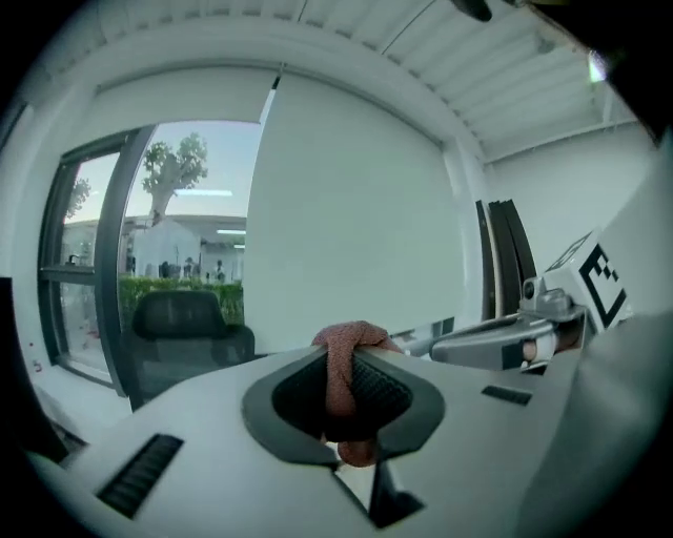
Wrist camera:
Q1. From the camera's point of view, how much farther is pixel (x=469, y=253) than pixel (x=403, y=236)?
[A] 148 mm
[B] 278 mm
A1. [B]

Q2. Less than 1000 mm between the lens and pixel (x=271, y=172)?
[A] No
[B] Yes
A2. [B]

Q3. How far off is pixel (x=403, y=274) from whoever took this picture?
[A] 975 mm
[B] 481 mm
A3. [A]

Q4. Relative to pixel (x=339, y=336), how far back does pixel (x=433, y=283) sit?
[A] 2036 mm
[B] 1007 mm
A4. [B]

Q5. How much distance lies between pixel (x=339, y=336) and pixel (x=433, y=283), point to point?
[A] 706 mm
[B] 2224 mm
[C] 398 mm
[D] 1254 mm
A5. [D]

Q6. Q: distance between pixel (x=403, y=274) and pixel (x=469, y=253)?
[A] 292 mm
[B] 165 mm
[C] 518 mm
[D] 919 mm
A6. [D]

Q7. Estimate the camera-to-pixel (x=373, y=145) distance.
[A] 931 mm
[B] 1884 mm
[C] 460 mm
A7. [A]

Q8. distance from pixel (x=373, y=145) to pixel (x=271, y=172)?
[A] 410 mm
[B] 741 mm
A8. [B]

